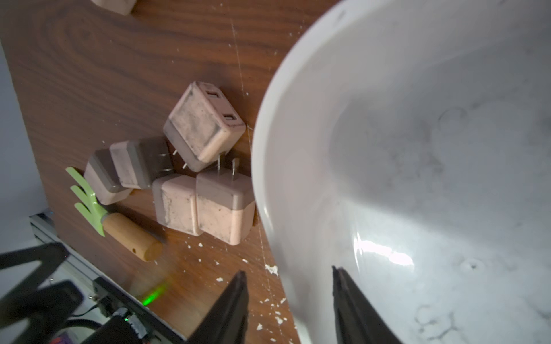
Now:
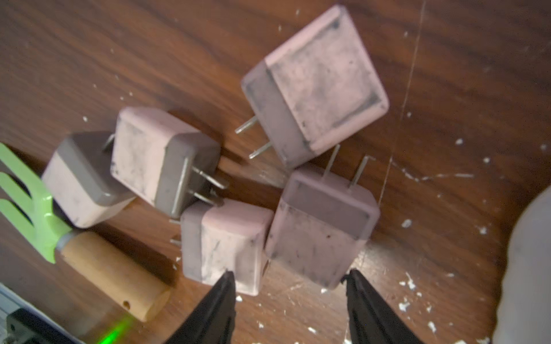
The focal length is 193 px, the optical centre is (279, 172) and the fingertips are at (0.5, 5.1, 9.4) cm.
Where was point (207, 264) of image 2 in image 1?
[167, 214]
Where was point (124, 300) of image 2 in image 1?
[132, 248]
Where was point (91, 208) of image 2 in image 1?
[107, 194]
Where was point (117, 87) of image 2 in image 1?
[113, 118]
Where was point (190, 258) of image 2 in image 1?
[158, 211]
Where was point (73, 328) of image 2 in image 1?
[130, 288]
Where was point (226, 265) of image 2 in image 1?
[177, 215]
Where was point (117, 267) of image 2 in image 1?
[129, 230]
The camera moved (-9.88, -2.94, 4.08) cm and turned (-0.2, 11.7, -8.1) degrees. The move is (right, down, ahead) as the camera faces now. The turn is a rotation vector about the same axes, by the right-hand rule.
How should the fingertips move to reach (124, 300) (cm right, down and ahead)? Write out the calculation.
Same point in image 1: (132, 248)
Lens distortion: small
With the camera's turn undone = (132, 248) rotated by (0.2, -11.7, 8.1) degrees = (45, 234)
Parallax in x = 45 - 124 = -79 px
Pixels from centre = 45 - 279 = -234 px
Depth = (focal length * move right - pixels from centre * move ahead) / parallax = (193 * (-9.88) - (-234) * 4.08) / (-79) = (-1906.84 - (-954.72)) / (-79) = -952.12 / (-79) = 12.1 cm
Right of the camera: about -9.8 cm
Down from the camera: about 7.5 cm
From the fingertips = (right, down, depth) - fingertips = (-9.8, 7.5, 12.1) - (0.5, 5.1, 9.4) = (-10.3, 2.4, 2.7) cm
Would the fingertips close on that exact spot? no
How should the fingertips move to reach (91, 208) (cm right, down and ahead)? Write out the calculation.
Same point in image 1: (107, 194)
Lens distortion: small
With the camera's turn undone = (107, 194) rotated by (0.2, -11.7, 8.1) degrees = (17, 165)
Parallax in x = 17 - 91 = -74 px
Pixels from centre = 17 - 279 = -262 px
Depth = (focal length * move right - pixels from centre * move ahead) / parallax = (193 * (-9.88) - (-262) * 4.08) / (-74) = (-1906.84 - (-1068.96)) / (-74) = -837.88 / (-74) = 11.3 cm
Right of the camera: about -11.1 cm
Down from the camera: about 2.0 cm
From the fingertips = (right, down, depth) - fingertips = (-11.1, 2.0, 11.3) - (0.5, 5.1, 9.4) = (-11.6, -3.1, 1.9) cm
Would the fingertips close on that exact spot? no
